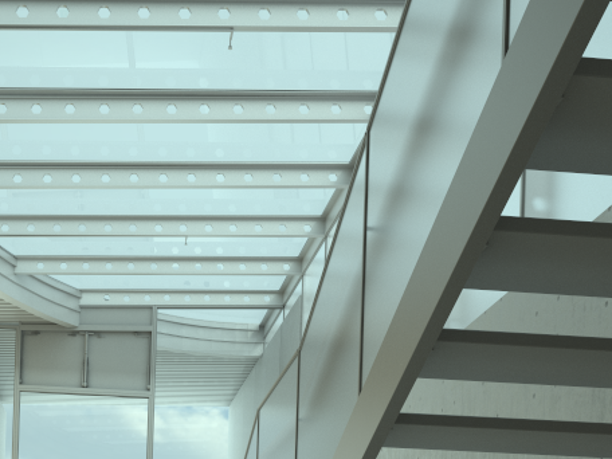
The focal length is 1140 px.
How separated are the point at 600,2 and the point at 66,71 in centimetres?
858

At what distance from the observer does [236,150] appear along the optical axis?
12.5m

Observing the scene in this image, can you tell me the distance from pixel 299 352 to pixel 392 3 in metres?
4.78

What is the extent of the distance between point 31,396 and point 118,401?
1286mm

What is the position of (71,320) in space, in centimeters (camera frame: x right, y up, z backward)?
(-342, -124, -1709)

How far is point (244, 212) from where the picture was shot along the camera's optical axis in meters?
14.4

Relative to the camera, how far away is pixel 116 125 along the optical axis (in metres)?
11.7

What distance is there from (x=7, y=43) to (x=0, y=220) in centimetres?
438

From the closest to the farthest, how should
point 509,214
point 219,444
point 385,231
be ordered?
1. point 385,231
2. point 509,214
3. point 219,444

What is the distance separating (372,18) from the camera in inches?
385

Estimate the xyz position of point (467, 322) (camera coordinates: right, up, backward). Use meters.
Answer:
(1.15, -0.65, -8.43)

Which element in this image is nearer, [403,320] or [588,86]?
[588,86]

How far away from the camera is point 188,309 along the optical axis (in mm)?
17612

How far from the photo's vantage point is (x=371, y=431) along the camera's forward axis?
383 cm

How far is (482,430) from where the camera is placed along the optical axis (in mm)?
3939

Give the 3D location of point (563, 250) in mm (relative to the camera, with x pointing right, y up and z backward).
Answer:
(670, -64, -3198)

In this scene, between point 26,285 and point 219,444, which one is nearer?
point 26,285

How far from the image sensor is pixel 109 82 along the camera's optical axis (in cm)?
1084

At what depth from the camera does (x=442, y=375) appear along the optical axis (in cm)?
388

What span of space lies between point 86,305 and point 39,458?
237 cm

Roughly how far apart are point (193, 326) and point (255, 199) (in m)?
4.11

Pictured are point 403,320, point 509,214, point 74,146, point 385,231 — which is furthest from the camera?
point 74,146
